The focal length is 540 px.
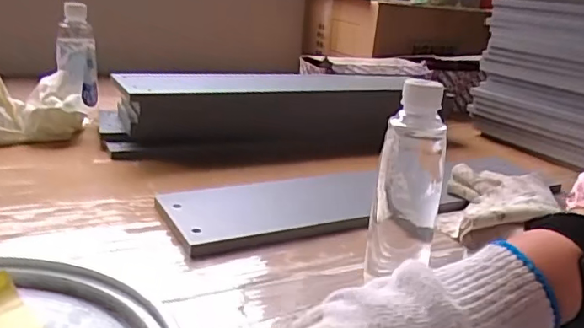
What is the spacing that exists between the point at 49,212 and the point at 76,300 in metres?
0.222

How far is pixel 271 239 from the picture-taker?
560mm

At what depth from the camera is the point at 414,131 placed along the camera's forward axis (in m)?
0.437

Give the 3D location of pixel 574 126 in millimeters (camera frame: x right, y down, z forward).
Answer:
(499, -65, 918)

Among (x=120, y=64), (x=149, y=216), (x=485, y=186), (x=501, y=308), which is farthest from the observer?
(x=120, y=64)

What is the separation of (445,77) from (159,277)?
91.1cm

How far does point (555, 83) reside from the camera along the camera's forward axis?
932 millimetres

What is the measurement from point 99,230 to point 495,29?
78.3 centimetres

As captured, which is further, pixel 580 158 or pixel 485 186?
pixel 580 158

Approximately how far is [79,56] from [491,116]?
0.764m

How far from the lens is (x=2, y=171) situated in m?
0.714

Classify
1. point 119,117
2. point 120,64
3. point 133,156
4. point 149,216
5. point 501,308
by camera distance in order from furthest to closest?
1. point 120,64
2. point 119,117
3. point 133,156
4. point 149,216
5. point 501,308

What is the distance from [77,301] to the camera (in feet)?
1.328

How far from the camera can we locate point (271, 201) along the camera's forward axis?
2.273 feet

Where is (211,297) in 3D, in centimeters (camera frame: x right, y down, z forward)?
(-6.6, 11.1, 45.9)

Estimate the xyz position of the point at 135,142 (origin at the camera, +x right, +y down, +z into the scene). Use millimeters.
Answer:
(-227, -32, 800)

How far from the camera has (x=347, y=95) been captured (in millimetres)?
890

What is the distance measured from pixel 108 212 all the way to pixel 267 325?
26.1 cm

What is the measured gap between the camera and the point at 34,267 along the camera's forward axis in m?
0.426

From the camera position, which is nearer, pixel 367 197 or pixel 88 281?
pixel 88 281

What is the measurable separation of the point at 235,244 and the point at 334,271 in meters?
0.102

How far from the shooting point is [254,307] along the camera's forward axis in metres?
0.449
